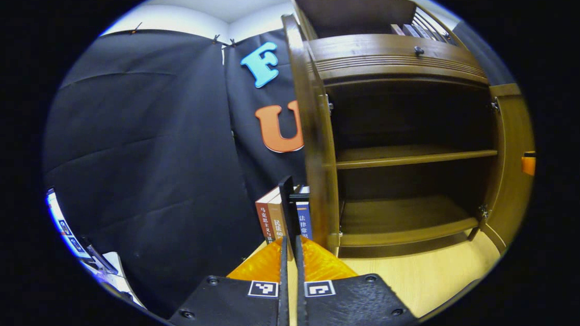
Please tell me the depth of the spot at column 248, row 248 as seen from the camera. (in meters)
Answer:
0.846m from the camera.
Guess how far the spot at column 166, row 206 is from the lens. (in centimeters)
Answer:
Around 52.6cm.
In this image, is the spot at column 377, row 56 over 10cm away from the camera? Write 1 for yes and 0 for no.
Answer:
1
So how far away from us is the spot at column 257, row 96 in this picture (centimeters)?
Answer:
The depth is 80.7cm.
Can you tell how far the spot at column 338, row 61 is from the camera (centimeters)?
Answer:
Somewhere near 28.2cm.
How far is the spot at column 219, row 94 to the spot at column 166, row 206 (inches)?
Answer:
Around 26.4in, point to point.
